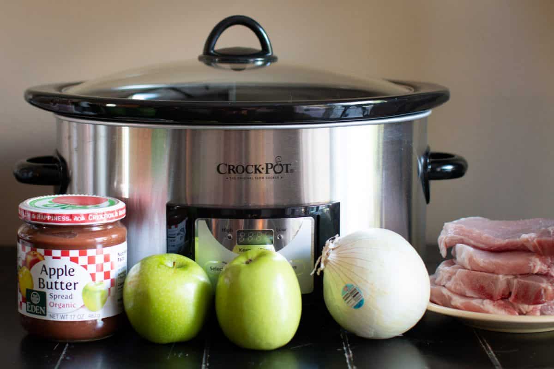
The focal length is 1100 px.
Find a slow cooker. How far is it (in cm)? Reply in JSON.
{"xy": [243, 155], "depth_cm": 95.9}
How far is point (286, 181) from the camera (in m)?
0.969
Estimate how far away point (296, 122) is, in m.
0.955
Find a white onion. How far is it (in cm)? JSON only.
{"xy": [374, 282], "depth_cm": 92.5}
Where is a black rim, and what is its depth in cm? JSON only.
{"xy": [237, 110], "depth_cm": 93.5}
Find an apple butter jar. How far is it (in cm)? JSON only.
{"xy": [71, 266], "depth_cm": 92.1}
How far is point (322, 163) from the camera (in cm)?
97.5
